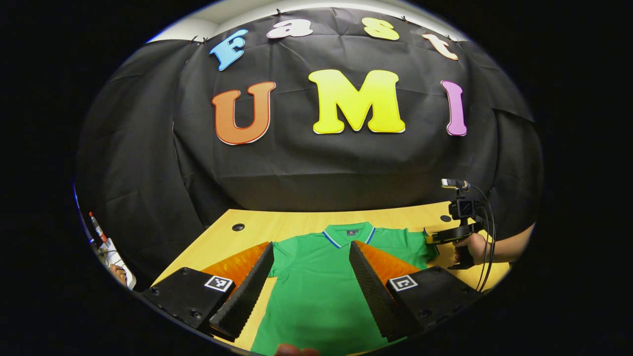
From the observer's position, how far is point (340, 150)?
0.55 meters

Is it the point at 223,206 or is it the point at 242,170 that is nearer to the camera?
the point at 242,170

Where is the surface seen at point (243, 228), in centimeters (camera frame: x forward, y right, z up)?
(54.5, -27.5, -20.4)

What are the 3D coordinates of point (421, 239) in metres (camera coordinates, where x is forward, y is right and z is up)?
(0.377, 0.330, -0.202)

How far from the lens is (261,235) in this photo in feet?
1.66

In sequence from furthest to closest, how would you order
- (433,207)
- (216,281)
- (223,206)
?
(223,206)
(433,207)
(216,281)

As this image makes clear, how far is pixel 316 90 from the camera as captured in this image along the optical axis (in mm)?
499

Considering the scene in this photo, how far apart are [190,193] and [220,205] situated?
192 mm

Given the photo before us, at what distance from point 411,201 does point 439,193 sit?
6.37 inches

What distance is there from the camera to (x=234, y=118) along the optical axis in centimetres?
56.3

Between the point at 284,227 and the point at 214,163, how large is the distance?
45.4 cm

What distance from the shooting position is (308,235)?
0.49m

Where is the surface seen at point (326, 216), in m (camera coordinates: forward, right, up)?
(0.603, 0.047, -0.155)

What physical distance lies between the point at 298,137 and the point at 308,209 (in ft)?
1.09

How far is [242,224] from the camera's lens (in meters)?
0.57

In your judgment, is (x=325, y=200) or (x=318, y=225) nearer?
(x=318, y=225)

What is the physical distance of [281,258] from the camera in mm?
391

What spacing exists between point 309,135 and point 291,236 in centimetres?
40.9

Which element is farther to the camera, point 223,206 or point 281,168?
point 223,206

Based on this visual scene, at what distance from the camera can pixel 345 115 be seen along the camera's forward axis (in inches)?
20.21

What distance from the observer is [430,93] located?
39.8 cm

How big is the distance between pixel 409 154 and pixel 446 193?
1.066ft

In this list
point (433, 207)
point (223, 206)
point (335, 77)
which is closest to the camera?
point (335, 77)
